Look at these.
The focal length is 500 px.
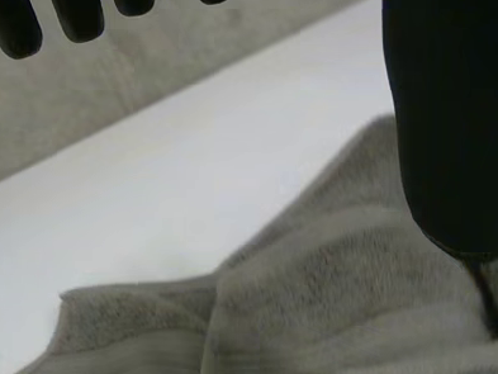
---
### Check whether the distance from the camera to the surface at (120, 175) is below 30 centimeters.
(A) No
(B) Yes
A

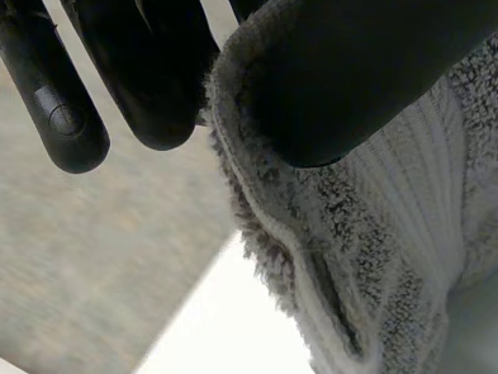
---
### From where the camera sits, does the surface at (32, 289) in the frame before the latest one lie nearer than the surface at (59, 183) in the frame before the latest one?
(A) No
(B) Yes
B

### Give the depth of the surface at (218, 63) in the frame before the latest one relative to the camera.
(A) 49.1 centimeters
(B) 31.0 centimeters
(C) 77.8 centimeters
C

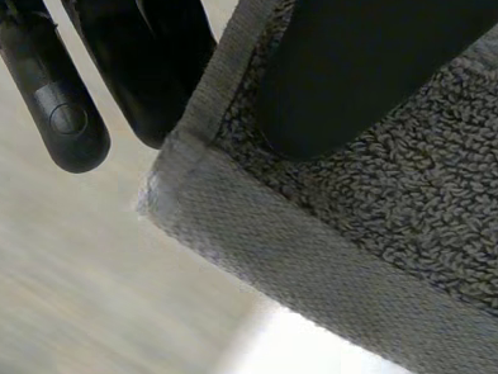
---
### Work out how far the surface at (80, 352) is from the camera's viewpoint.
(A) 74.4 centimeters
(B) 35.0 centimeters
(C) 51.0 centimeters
C

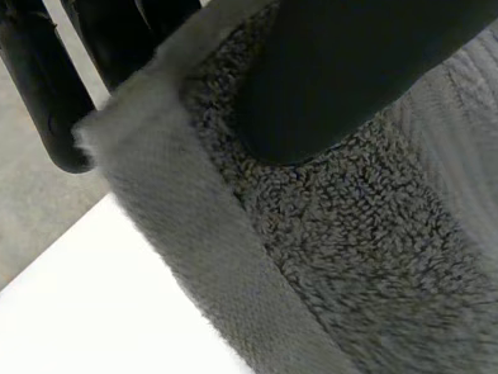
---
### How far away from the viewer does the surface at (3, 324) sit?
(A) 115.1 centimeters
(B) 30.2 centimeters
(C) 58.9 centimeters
C

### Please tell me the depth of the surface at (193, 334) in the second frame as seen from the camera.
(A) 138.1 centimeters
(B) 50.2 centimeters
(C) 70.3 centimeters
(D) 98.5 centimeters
C

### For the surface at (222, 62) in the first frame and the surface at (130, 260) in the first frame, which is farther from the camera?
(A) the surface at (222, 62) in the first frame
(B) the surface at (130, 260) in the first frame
A

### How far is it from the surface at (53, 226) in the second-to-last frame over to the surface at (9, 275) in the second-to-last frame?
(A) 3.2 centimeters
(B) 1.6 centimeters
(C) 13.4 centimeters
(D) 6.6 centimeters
D

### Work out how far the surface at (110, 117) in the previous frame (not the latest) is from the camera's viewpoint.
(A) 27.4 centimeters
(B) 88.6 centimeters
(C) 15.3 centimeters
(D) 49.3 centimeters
D

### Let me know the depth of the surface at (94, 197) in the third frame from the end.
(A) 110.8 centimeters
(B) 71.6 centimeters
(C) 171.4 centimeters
B

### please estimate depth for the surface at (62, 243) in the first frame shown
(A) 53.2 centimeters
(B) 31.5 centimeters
A

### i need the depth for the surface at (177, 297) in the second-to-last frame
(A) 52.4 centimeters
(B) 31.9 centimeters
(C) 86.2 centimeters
A

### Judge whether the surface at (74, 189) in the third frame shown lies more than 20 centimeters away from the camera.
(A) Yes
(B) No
A

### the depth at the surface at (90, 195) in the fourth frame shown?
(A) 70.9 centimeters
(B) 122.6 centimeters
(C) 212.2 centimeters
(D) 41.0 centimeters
A

